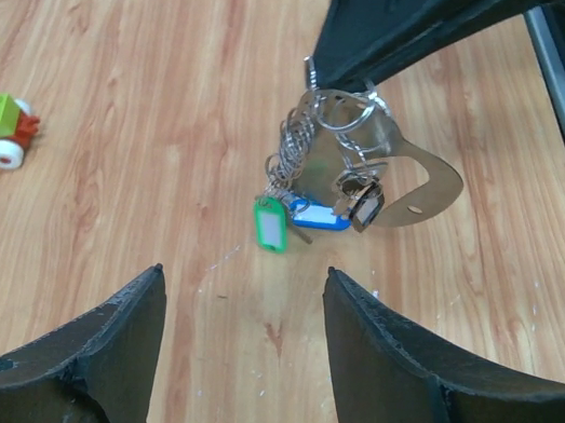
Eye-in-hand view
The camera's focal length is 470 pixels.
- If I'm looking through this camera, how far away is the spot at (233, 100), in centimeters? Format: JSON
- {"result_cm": 40.9}
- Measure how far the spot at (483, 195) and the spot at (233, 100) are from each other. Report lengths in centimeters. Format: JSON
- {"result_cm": 21.4}
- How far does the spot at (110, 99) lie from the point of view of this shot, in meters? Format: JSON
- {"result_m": 0.432}
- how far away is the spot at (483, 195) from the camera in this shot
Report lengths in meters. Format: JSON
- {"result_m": 0.334}
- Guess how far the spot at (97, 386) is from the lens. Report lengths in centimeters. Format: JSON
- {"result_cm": 7.7}
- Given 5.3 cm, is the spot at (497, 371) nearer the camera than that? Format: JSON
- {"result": false}
